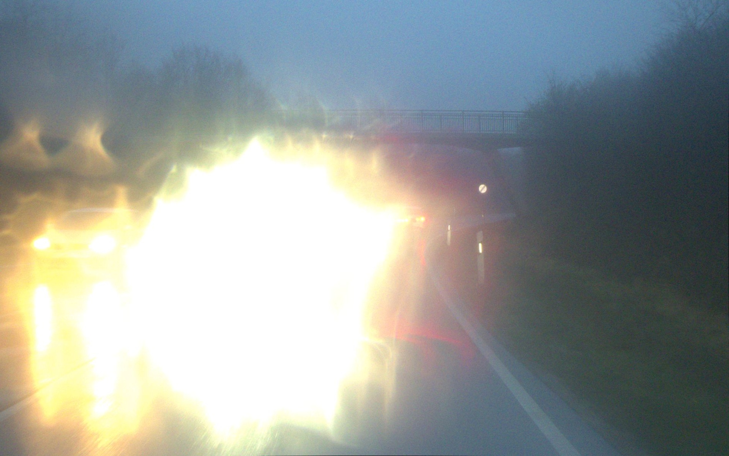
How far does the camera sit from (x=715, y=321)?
19210 mm

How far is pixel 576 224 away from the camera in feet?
148

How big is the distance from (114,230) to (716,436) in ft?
65.6

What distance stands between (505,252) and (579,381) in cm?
1419

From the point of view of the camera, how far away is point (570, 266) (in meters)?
32.0

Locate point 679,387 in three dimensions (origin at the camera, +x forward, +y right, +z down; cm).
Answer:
(1127, 275, 141)

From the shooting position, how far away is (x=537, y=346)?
15369 mm

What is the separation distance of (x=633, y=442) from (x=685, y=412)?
1082 mm

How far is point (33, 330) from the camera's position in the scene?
635 inches

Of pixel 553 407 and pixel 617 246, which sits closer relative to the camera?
pixel 553 407

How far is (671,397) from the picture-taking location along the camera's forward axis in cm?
1116

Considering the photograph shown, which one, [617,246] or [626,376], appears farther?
[617,246]

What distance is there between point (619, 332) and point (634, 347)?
1992 millimetres

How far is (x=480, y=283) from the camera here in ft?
85.3

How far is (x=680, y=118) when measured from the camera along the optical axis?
30.6m

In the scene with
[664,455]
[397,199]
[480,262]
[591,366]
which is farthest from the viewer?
[397,199]

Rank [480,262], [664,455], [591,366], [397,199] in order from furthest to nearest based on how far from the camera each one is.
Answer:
1. [397,199]
2. [480,262]
3. [591,366]
4. [664,455]

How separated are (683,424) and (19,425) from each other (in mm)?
4753

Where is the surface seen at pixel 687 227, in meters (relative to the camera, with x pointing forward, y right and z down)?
(28.27, 7.07, 0.09)

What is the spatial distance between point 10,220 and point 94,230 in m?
19.3

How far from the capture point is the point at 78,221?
2742cm

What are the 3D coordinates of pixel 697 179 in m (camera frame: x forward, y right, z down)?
(28.89, 7.44, -0.98)

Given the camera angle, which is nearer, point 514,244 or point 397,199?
point 514,244
